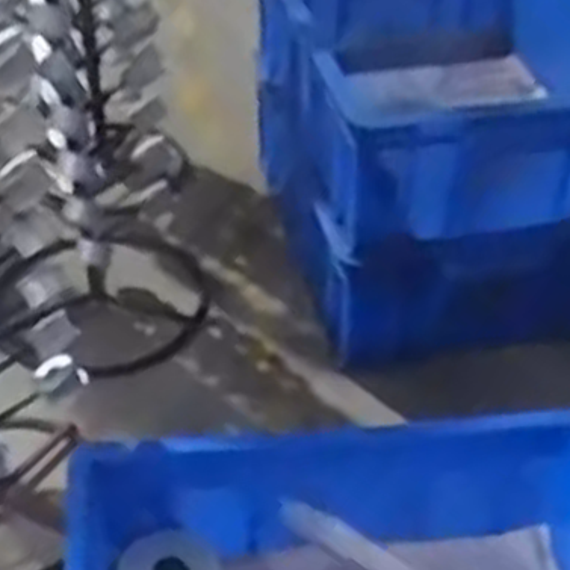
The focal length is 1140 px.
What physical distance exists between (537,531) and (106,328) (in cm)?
48.3

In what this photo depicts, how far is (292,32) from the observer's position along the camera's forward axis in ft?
3.54

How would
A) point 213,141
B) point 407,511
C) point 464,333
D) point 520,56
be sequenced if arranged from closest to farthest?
point 407,511
point 464,333
point 520,56
point 213,141

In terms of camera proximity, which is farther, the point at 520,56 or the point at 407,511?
the point at 520,56

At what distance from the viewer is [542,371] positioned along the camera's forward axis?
1.06 m

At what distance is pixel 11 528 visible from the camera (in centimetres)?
93.4

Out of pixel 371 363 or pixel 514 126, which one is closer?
pixel 514 126

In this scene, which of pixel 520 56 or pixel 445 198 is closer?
pixel 445 198

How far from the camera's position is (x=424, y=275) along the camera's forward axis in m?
1.01

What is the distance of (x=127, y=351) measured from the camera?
1140 millimetres

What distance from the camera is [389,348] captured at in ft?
3.46

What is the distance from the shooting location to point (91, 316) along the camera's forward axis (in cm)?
114.6

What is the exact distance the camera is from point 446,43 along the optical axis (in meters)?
1.20

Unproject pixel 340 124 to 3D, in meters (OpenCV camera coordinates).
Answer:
(0.046, -0.131, 0.948)

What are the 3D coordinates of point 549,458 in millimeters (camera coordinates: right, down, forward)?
(198, 130, 843)

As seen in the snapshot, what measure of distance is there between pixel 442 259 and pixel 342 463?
22.8 centimetres

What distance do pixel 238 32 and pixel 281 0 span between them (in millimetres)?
687

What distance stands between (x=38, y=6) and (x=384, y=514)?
0.48 metres

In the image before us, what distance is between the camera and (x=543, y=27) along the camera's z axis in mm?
1115

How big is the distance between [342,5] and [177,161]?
246 mm

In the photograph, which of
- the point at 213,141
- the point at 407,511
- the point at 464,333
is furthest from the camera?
the point at 213,141

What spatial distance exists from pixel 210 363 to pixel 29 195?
1.174ft

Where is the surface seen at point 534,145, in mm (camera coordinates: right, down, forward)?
(198, -110, 918)
